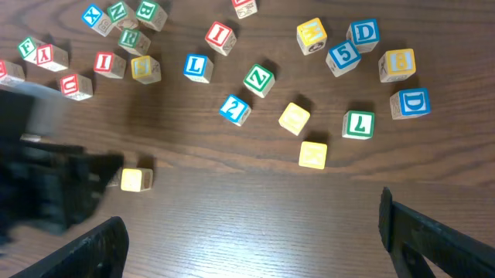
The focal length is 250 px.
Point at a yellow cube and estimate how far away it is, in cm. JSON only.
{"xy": [295, 118], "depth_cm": 31.5}
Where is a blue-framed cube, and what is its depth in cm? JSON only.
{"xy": [234, 109], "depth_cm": 33.0}
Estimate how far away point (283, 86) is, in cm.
35.2
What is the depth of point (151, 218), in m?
0.370
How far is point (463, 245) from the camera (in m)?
0.061
